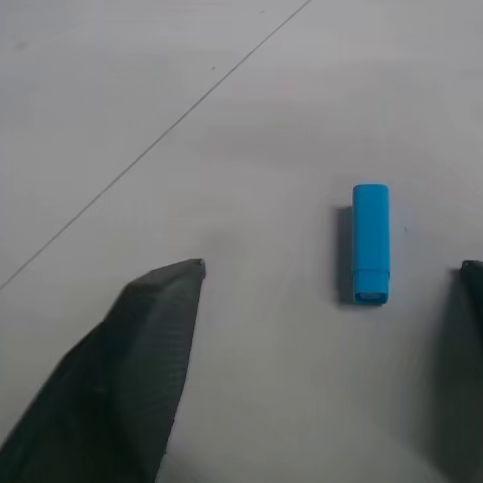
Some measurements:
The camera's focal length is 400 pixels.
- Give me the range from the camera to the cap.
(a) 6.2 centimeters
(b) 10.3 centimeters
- b
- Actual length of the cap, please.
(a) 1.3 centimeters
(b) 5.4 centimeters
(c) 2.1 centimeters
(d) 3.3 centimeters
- d
